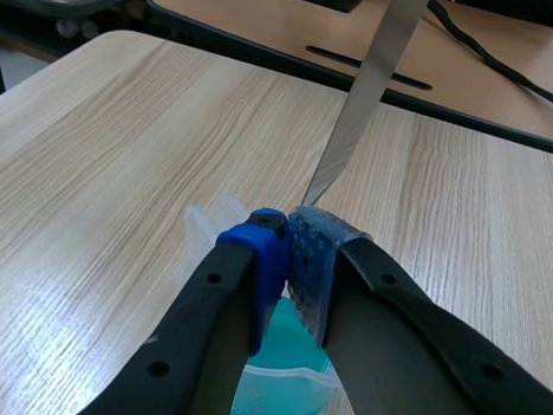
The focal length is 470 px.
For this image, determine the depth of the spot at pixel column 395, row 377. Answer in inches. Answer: 3.2
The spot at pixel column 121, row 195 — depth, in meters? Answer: 0.380
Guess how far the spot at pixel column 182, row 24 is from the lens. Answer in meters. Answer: 0.660
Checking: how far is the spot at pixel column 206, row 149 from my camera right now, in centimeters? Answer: 44.5
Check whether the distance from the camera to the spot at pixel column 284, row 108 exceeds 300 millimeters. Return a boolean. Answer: True
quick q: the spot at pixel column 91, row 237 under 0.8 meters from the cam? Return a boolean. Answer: True
